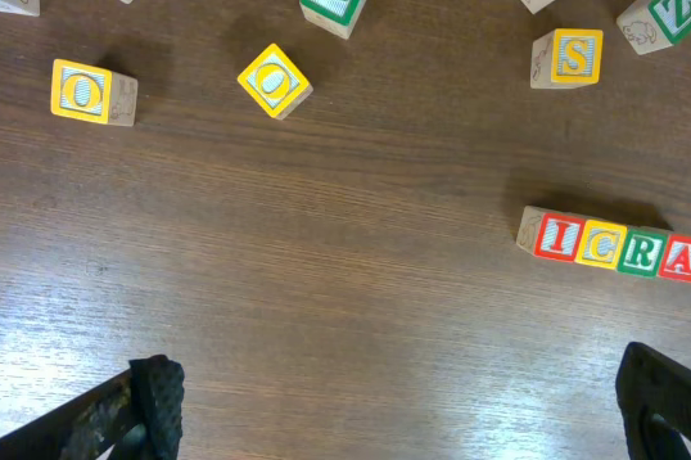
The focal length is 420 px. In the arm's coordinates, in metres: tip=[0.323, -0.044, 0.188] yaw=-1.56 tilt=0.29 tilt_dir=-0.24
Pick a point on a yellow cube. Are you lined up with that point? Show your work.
Yellow cube: pixel (568, 50)
Going straight down, the gripper lands at: (363, 228)
Offset right in the image ≈ 0.122 m
Offset up in the image ≈ 0.114 m
Image right, in the arm's axes = (cos(yaw), sin(yaw)) = (cos(-1.56), sin(-1.56)) = (0.011, -1.000)
Image up, in the arm's axes = (-sin(yaw), cos(yaw)) = (1.000, 0.011)
Move = offset right × image right + offset up × image up = 0.122 × (0.011, -1.000) + 0.114 × (1.000, 0.011) = (0.115, -0.121) m
Goal = tip + move = (0.323, -0.044) + (0.115, -0.121) = (0.438, -0.165) m
Length of the move = √(0.115² + (-0.121)²) = 0.167 m
Lined up (within 0.02 m)? 0.167 ≥ 0.02, so no
